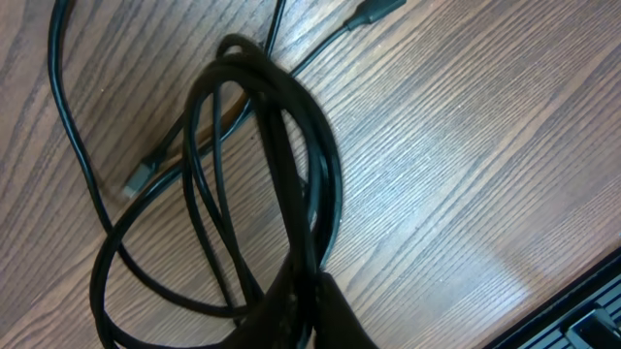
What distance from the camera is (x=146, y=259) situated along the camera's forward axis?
233mm

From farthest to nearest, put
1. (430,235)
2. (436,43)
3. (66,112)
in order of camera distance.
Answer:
(430,235), (436,43), (66,112)

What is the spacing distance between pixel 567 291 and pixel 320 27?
14.39 inches

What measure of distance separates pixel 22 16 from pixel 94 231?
133 mm

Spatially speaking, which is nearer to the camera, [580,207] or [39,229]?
[39,229]

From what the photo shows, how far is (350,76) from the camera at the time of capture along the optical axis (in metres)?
0.207

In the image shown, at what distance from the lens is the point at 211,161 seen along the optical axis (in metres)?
0.209

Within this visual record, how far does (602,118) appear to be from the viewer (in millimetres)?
255

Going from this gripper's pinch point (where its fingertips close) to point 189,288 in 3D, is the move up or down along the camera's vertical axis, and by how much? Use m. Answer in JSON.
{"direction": "down", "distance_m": 0.056}

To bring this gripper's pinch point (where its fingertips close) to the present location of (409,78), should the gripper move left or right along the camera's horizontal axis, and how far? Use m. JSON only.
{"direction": "right", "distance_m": 0.068}

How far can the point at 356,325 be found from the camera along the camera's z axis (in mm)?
63

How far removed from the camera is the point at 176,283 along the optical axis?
0.245 m

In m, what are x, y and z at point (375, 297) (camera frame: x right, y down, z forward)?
(0.058, 0.112, 0.288)

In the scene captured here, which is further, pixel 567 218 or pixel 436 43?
pixel 567 218

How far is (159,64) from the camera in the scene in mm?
185

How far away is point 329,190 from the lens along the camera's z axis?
0.307ft

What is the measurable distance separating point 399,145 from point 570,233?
211 mm

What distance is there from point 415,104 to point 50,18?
0.732ft

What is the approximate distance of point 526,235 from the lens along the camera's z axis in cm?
29.1

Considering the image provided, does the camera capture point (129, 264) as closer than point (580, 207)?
Yes

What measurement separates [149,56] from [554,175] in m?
0.324

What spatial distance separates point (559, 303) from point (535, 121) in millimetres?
212

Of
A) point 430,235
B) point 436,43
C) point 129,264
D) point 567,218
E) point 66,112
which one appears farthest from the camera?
point 567,218

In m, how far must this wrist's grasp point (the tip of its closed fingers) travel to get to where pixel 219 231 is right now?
0.141

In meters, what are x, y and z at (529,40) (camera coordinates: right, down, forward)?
(0.152, -0.095, 0.218)

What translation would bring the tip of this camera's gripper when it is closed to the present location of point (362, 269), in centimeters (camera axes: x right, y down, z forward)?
(4.5, 4.8, 17.8)

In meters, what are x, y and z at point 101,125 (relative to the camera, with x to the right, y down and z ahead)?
(-0.130, -0.031, 0.192)
